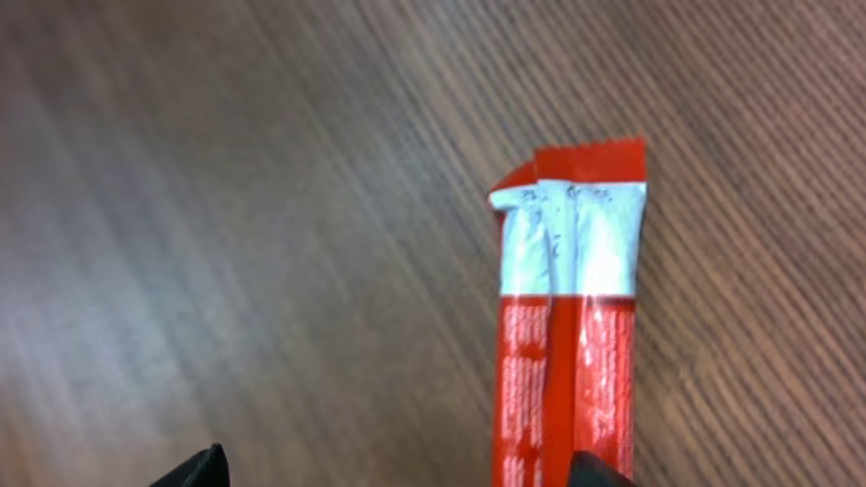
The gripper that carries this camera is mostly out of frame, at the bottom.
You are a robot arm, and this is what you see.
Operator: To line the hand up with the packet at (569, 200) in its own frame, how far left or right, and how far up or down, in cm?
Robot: Right by 3.7cm / up by 4.2cm
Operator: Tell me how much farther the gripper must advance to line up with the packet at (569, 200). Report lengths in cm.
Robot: 3.6cm
